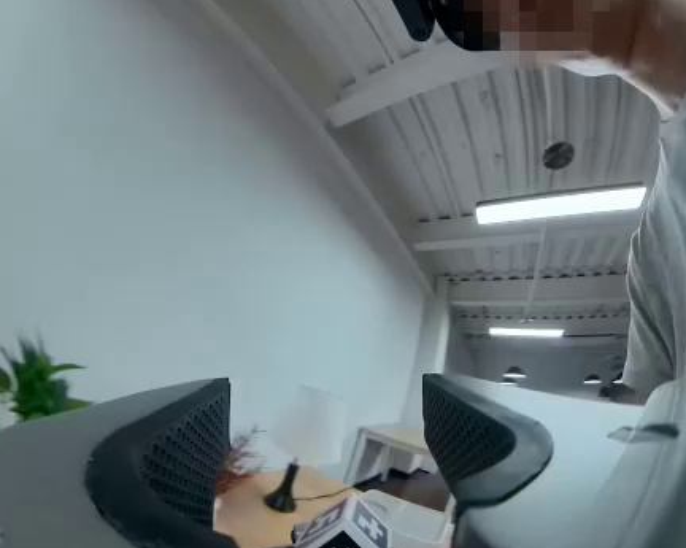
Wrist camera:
1. How far does the camera sit from the point at [489, 189]? (in centimetres) Roughly is fine.
194 cm.
2. Distance of the point at [115, 355] from the lens? (in centimetres) Roughly is fine.
70 cm.
3. the depth at the point at [458, 301]? (in centimetres) Roughly is fine.
344 cm.
4. whether the point at [493, 286] is farther from the viewer than the point at [361, 227]
(Y/N)
Y.
5. How far is the point at [115, 355] located from the point at [366, 418]? (in centimetres) Roughly is fine.
227 cm.
6. What's the depth to the point at [366, 418]? (in centimetres) Roughly is fine.
230 cm.
7. Say the depth of the point at [453, 183]. (in centimetres) Roughly is fine.
200 cm.
